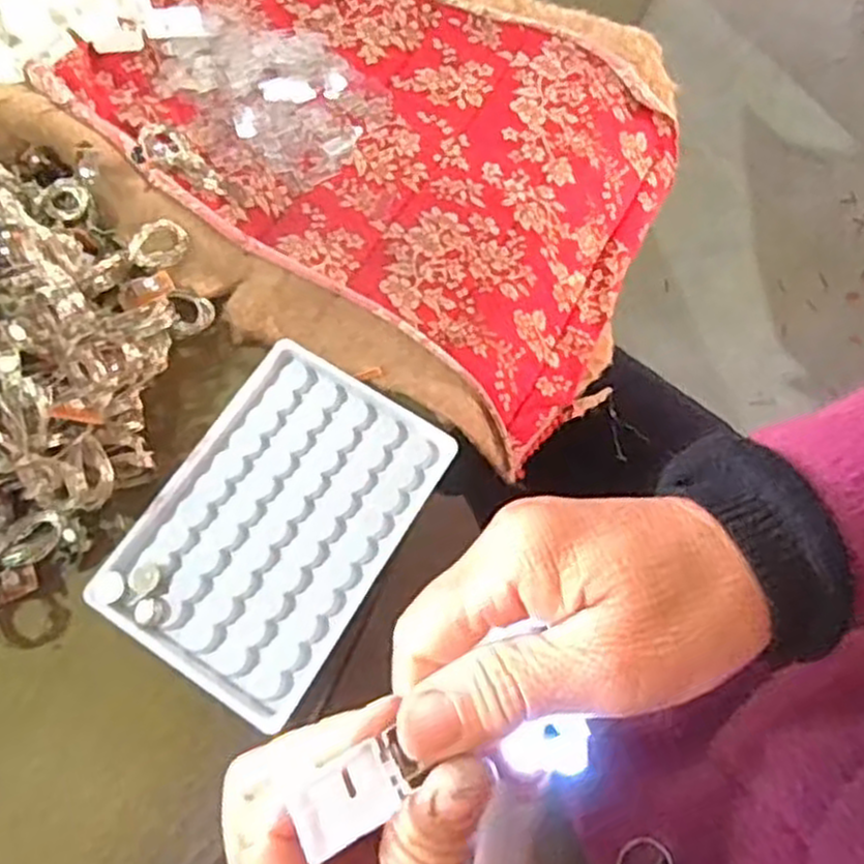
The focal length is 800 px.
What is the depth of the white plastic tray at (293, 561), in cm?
32.6
